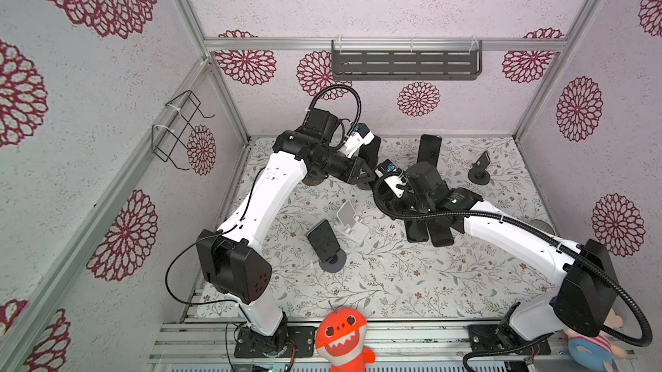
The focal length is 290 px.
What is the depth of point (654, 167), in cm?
69.0
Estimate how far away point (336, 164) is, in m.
0.657
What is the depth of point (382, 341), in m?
0.767
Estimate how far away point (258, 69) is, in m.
1.034
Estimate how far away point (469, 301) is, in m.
0.821
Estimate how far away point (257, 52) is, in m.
0.986
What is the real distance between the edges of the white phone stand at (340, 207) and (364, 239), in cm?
15.1
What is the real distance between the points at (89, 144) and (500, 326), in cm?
97.3
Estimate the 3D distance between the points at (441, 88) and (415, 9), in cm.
32.4
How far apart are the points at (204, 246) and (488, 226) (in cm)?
47.5
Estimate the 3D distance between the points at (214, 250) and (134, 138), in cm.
43.3
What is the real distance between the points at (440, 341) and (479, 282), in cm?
20.5
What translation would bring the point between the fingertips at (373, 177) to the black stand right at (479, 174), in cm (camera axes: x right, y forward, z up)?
39.7, 32.1, -0.4
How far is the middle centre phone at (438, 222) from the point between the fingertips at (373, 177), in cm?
22.0
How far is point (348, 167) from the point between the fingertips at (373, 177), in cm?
10.4
